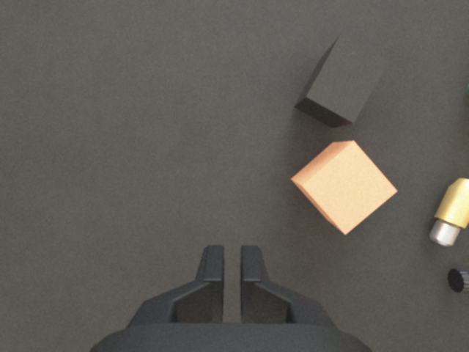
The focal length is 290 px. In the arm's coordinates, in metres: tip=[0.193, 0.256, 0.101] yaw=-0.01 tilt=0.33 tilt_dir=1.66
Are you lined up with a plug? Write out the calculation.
Plug: at (452, 213)
Spot straight below the gripper: (235, 234)
Offset right in the image ≈ 0.127 m
Offset up in the image ≈ 0.019 m
Image right, in the arm's axes = (cos(yaw), sin(yaw)) = (cos(-0.01), sin(-0.01)) = (1.000, -0.010)
Image up, in the arm's axes = (-sin(yaw), cos(yaw)) = (0.010, 1.000)
Move = offset right × image right + offset up × image up = 0.127 × (1.000, -0.010) + 0.019 × (0.010, 1.000) = (0.127, 0.018) m
Target = tip + move = (0.193, 0.256) + (0.127, 0.018) = (0.320, 0.274) m
Distance to move = √(0.127² + 0.018²) = 0.128 m
Lined up (within 0.02 m)? 0.128 ≥ 0.02, so no
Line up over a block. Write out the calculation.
Block: at (344, 185)
Spot straight below the gripper: (235, 234)
Offset right in the image ≈ 0.056 m
Offset up in the image ≈ 0.037 m
Image right, in the arm's axes = (cos(yaw), sin(yaw)) = (cos(-0.01), sin(-0.01)) = (1.000, -0.010)
Image up, in the arm's axes = (-sin(yaw), cos(yaw)) = (0.010, 1.000)
Move = offset right × image right + offset up × image up = 0.056 × (1.000, -0.010) + 0.037 × (0.010, 1.000) = (0.056, 0.036) m
Target = tip + move = (0.193, 0.256) + (0.056, 0.036) = (0.249, 0.292) m
Distance to move = √(0.056² + 0.036²) = 0.067 m
Lined up to begin with (within 0.02 m)? 0.067 ≥ 0.02, so no
